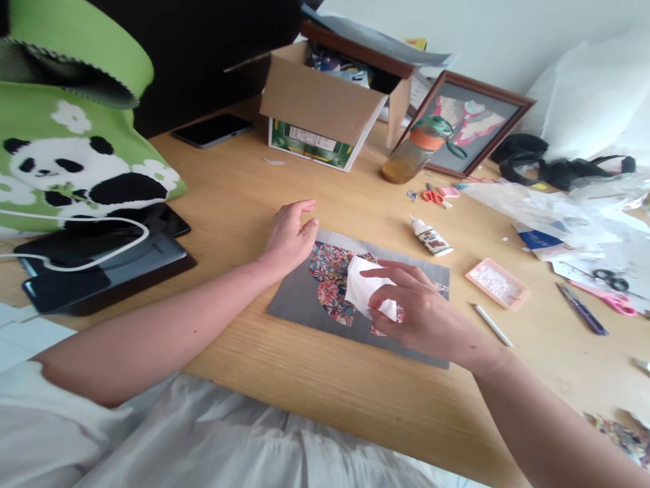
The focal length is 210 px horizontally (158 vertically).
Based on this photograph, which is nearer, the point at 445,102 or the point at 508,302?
the point at 508,302

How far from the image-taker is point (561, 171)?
0.669 m

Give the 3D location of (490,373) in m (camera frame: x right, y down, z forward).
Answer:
(0.143, 0.149, 0.190)

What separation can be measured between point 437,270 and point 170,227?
0.504 metres

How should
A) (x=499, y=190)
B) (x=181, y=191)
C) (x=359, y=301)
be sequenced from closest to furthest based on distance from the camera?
(x=359, y=301) < (x=181, y=191) < (x=499, y=190)

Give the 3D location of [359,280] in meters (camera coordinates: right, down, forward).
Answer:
(0.049, 0.069, 0.304)

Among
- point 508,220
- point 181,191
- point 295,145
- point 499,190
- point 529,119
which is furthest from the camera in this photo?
point 529,119

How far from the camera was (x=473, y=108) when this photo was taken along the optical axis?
0.480 meters

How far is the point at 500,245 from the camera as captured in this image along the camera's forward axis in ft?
1.530

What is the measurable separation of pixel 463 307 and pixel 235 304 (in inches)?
13.63

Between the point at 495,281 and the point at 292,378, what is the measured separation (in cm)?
39.7

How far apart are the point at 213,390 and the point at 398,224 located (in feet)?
1.404

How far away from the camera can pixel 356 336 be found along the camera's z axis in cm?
27.5

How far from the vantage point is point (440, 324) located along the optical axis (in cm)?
20.1

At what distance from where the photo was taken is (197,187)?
35.3cm

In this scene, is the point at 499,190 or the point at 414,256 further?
the point at 499,190

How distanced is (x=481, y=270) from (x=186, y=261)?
1.605 ft

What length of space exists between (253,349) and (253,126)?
577 millimetres

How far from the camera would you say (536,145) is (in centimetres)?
69.4

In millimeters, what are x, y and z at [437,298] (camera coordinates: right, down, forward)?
(114, 73, 221)

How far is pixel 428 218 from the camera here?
0.453 meters

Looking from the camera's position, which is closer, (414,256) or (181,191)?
(181,191)

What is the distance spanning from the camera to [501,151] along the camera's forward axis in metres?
0.681
